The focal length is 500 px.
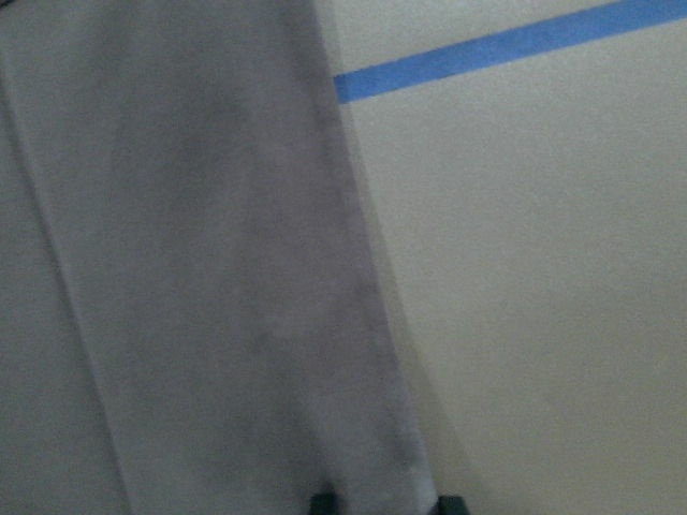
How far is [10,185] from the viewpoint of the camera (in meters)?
0.192

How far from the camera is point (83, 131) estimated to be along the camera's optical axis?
18.5 cm

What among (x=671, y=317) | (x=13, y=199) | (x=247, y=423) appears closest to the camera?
(x=671, y=317)

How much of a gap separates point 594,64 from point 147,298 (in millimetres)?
167

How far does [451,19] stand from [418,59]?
0.053ft

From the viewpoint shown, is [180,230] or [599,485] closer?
[599,485]

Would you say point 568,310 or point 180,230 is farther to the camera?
point 180,230

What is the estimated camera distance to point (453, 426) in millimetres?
157

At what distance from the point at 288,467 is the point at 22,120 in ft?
0.539

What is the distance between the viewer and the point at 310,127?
0.168 m

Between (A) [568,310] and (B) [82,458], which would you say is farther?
(B) [82,458]

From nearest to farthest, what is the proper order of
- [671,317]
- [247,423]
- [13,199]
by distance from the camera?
[671,317] < [247,423] < [13,199]

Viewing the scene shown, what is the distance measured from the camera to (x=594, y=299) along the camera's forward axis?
14.9 centimetres

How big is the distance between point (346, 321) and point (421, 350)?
2.6cm

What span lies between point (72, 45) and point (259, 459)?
16.7 centimetres

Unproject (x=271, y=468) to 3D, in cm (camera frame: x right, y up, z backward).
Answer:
(-2.5, -7.2, -16.7)

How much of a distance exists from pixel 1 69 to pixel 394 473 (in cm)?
21.1

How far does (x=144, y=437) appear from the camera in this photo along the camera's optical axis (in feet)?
0.579

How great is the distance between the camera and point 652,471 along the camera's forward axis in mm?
145

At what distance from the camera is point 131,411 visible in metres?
0.178

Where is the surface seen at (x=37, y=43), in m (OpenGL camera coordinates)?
(-0.119, 0.082, -0.190)

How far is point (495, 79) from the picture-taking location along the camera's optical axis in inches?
6.18

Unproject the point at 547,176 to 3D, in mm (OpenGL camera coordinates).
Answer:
(63, 25, -153)
